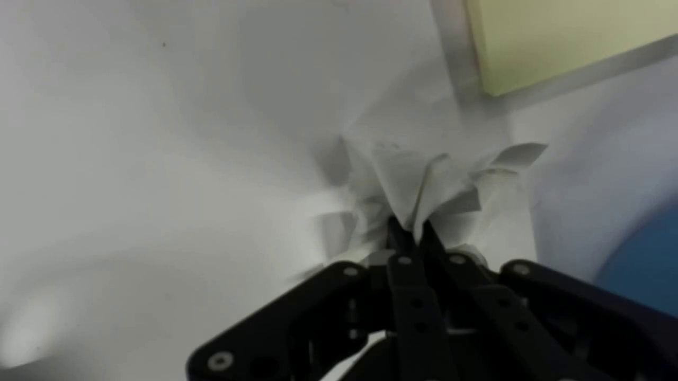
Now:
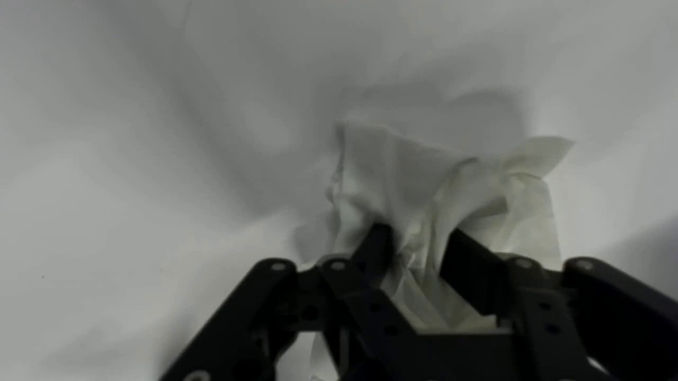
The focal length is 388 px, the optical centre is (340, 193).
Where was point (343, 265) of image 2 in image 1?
on the gripper
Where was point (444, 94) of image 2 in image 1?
[242, 154]
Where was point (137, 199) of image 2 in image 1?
out of view
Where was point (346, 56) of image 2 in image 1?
[149, 102]
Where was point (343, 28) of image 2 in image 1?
[147, 76]
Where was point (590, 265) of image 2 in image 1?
on the gripper
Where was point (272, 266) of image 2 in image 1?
on the gripper
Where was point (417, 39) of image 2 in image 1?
[218, 101]
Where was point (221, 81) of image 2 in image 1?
[26, 96]
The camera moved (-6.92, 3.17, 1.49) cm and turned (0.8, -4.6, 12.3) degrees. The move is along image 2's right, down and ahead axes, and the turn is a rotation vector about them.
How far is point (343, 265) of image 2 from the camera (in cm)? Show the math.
Match in image 1: it moves with the camera, so can't triangulate
Depth ≈ 12.5 cm
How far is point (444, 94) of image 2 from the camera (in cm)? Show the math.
Match in image 1: (242, 154)
Lens distortion: small
Without the rotation = (242, 154) rotated by (-0.8, 4.6, -12.3) degrees = (269, 178)
Shift in x = 269 − 444 = -175 px
Pixels from centre = 269 − 340 = -71 px
Depth = (focal length × move right − pixels from centre × move ahead) ÷ shift = (388 × (-6.92) − (-71) × 1.49) ÷ (-175) = (-2684.96 − (-105.79)) ÷ (-175) = -2579.17 ÷ (-175) = 14.7 cm
